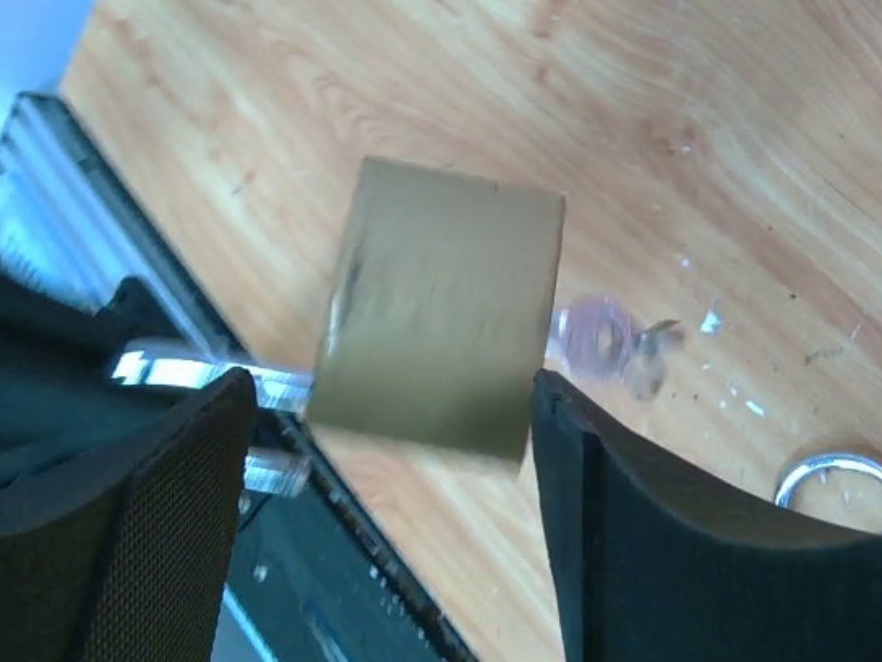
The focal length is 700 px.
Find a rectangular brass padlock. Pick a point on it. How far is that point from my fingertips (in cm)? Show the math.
Where the fingertips would meet: pixel (394, 386), depth ≈ 14.9 cm
Rectangular brass padlock: pixel (446, 273), depth ≈ 15.9 cm
Ahead = object depth − fingertip depth = 15.9 − 14.9 = 1.0 cm
Right of the fingertips ≈ 1.1 cm
Down from the fingertips ≈ -2.4 cm
Total distance = √(ahead² + right² + down²) = √(1.0² + 1.1² + (-2.4)²) = 2.8 cm
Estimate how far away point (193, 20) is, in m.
0.477
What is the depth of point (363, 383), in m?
0.153
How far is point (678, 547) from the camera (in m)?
0.064
